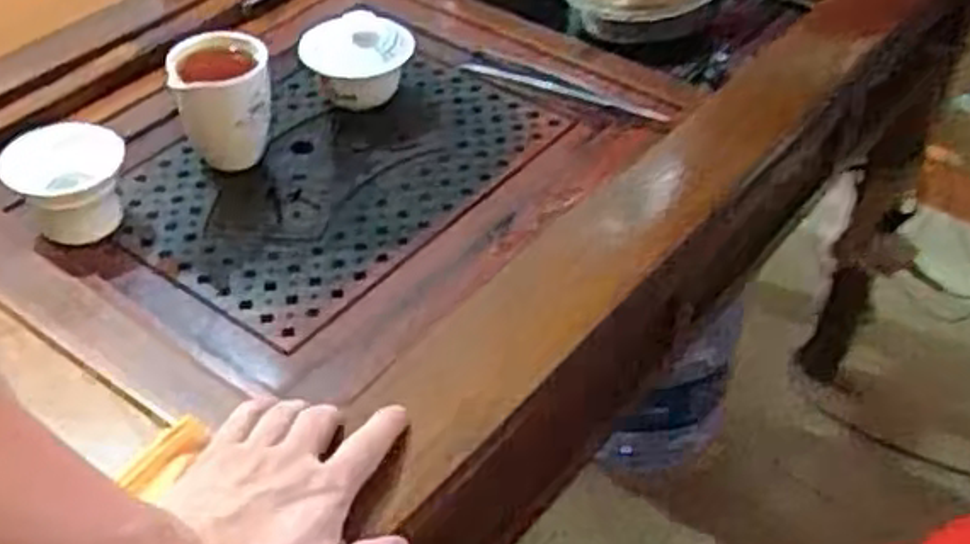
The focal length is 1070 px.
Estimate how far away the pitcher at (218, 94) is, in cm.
79.2
